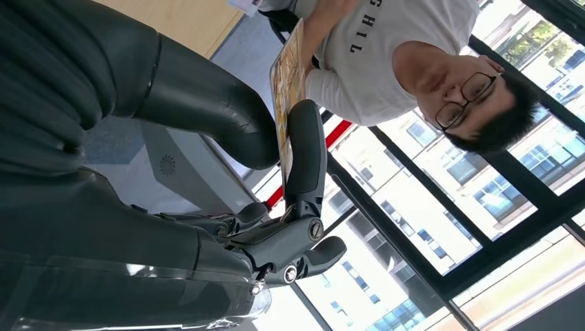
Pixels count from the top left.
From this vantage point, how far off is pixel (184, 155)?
~1.28 metres
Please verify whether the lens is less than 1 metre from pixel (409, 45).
yes
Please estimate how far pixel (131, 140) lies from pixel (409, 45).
~1.70 metres
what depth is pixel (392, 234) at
~3.02 metres
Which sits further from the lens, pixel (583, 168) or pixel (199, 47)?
pixel (583, 168)
